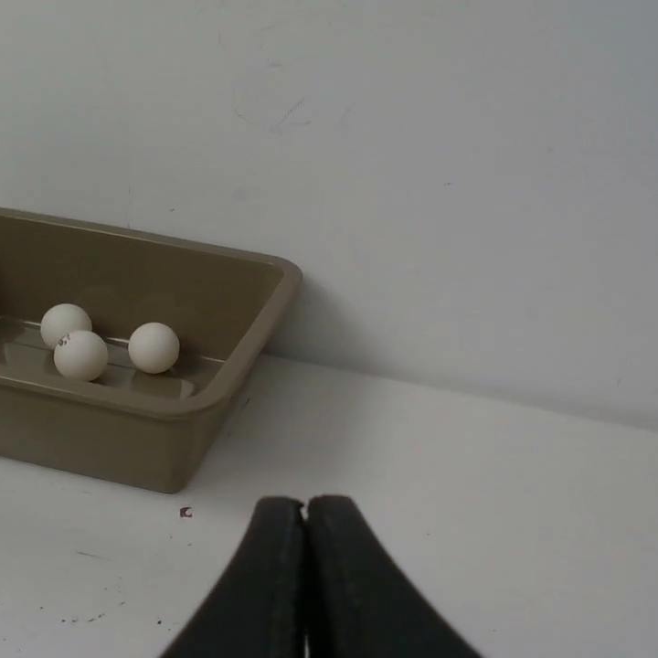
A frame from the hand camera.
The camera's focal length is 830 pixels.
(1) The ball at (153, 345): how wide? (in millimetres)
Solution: 40 millimetres
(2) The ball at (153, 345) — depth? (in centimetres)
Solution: 64.8 centimetres
